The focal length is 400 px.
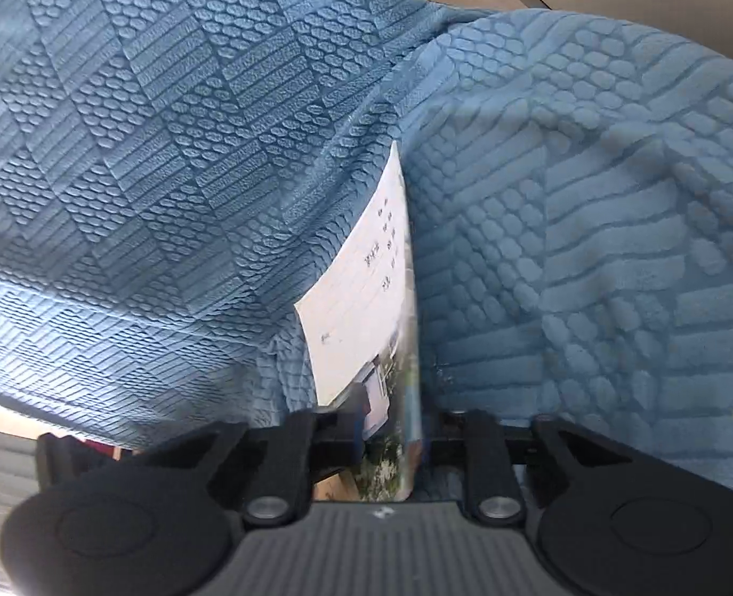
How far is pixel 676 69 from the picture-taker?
0.078m

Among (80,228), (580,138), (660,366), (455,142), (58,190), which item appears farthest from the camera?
(80,228)

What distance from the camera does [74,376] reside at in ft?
1.343

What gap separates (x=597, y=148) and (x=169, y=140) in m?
0.249

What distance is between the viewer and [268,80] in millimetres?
213

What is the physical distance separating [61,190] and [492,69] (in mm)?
294

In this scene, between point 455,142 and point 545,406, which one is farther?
point 455,142

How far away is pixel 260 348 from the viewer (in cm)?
37.1

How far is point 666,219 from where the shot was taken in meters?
0.085

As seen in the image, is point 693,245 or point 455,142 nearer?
point 693,245

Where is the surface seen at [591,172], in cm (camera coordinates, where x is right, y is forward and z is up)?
(7.3, 11.0, 4.1)

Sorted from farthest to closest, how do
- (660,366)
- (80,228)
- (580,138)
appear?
(80,228)
(580,138)
(660,366)

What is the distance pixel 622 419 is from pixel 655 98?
3.85 inches

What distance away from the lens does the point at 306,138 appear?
0.242 meters

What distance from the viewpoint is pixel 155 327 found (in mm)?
354

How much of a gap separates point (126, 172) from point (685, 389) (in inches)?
12.63

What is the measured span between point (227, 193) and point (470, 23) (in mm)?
196

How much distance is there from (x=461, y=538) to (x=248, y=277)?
0.959 feet

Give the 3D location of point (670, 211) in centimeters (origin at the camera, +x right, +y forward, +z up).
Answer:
(8.4, 8.4, 2.5)

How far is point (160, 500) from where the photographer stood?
0.055m

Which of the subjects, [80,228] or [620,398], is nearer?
[620,398]

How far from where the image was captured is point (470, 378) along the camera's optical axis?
0.150 m

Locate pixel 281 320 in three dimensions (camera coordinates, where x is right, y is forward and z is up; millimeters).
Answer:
(-76, 347, -20)
